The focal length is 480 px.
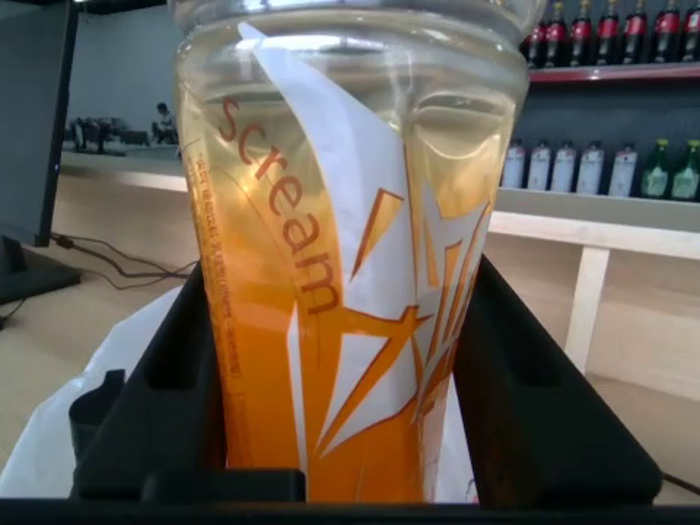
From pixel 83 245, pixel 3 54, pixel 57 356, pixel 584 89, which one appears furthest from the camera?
pixel 584 89

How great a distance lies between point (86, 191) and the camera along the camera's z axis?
2.527ft

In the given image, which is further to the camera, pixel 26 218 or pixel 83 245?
pixel 83 245

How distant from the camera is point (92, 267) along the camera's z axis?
70.5cm

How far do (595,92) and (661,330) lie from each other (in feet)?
5.341

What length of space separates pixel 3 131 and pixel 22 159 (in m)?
0.061

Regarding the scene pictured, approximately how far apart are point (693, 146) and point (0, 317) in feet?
6.136

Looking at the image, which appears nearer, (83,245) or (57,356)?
(57,356)

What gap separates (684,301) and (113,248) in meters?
0.770

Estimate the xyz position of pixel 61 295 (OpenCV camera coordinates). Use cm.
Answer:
(-38.7, 4.4, 60.7)

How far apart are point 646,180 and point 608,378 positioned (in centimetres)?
144.1

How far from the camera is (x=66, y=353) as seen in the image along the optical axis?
456 mm

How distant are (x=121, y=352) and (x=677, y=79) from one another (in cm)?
185.5

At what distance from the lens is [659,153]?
5.430ft

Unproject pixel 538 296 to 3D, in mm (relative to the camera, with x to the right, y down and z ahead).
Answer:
(173, 32, 463)

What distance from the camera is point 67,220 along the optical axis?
83.5 centimetres

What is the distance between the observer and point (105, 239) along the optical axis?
79.0cm

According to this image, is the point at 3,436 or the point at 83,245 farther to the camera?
the point at 83,245

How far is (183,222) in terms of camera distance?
680 mm

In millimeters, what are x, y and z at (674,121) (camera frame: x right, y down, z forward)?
(1090, -477, 1730)

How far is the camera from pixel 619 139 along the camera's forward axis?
5.978ft

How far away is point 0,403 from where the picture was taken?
372 mm

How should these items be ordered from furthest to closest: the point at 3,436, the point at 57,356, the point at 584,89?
the point at 584,89 → the point at 57,356 → the point at 3,436
